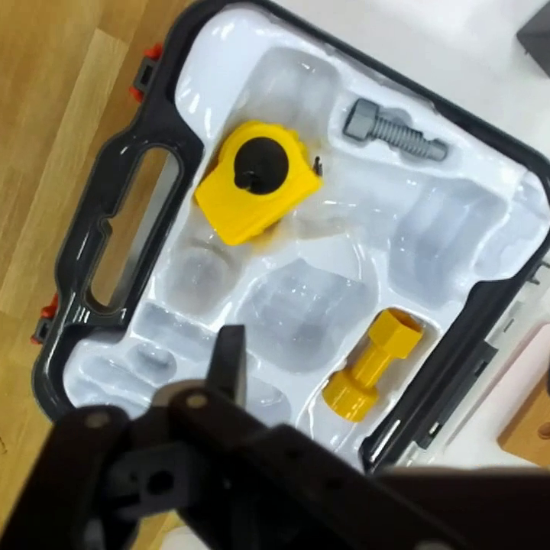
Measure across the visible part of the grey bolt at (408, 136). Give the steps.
Actual size ≈ 5.2 cm
Endpoints: (348, 115), (448, 151)
Size in pixels = √((448 - 348)² + (151 - 115)²) = 106 px
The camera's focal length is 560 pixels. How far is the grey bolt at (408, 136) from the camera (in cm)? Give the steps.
Depth = focal length · actual size / size in pixels = 560 · 5.2 / 106 = 27.5 cm
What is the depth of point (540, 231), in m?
0.285
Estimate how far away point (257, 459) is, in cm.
9.0
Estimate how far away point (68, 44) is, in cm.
42.1
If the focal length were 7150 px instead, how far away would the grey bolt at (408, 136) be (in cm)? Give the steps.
Depth = focal length · actual size / size in pixels = 7150 · 5.2 / 106 = 350.8 cm
